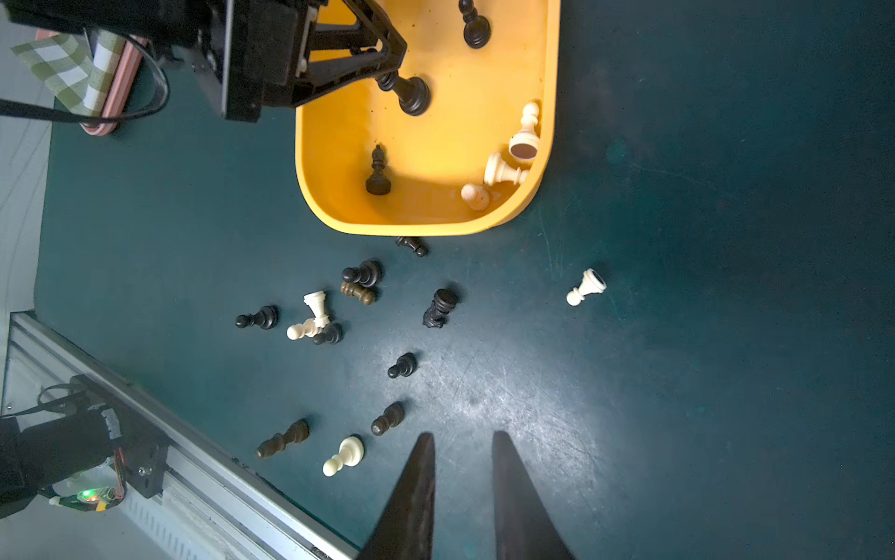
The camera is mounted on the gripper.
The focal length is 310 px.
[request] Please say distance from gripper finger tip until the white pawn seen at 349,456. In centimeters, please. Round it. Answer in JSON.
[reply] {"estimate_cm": 21}
